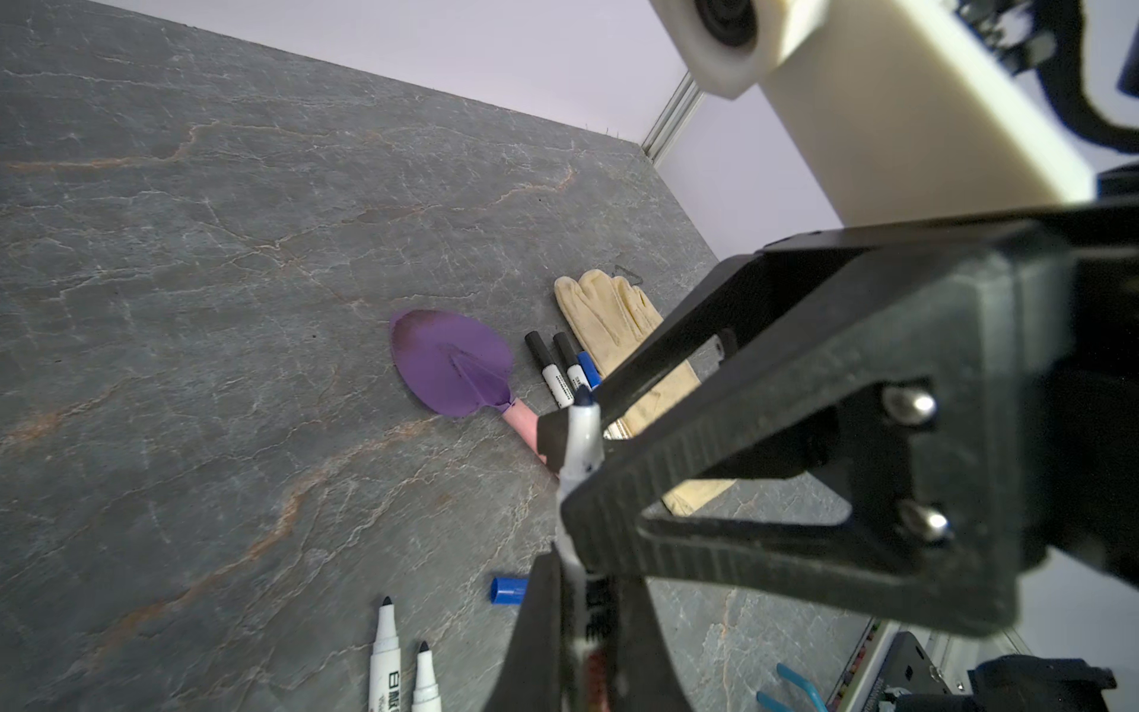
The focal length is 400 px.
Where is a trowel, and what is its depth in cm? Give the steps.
Pixel: (449, 364)
Edges: (451, 416), (488, 327)
Size in pixels = sqrt((488 - 451)**2 + (416 - 327)**2) = 96 px
Real size ~ 6.9 cm
Depth = focal length * real size / size in pixels = 400 * 6.9 / 96 = 28.8 cm
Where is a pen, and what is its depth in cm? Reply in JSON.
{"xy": [582, 432], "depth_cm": 9.1}
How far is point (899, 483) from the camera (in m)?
0.071
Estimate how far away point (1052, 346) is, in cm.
6.1
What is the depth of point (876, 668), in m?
0.359
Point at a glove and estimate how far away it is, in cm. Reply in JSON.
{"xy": [610, 309], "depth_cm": 42.2}
